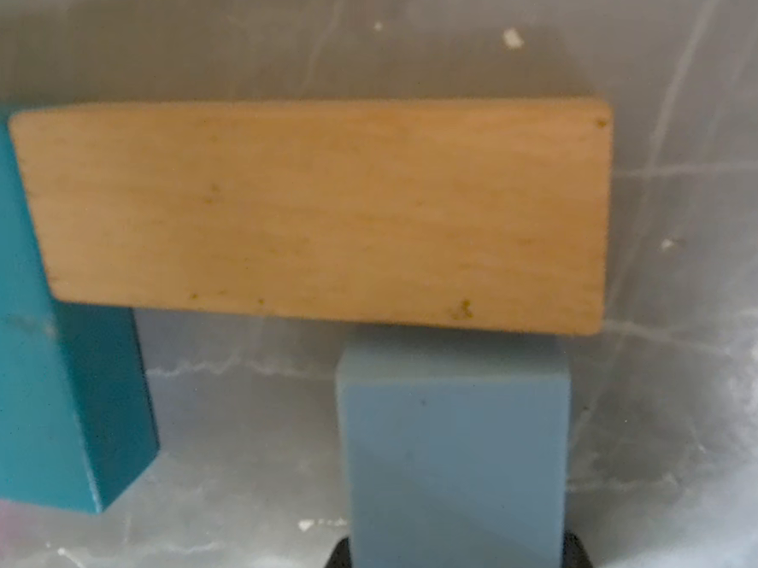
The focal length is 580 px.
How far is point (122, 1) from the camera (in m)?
0.078
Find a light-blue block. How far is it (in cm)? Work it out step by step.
Position in the image: (449, 553)
Endpoints: (351, 534), (562, 534)
Apparent size = 562 - 351 = 211 px
Physical size ≈ 2.8 cm
Depth = focal length * physical size / apparent size = 580 * 2.8 / 211 = 7.7 cm
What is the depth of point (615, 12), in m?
0.068
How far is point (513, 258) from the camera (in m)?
0.064
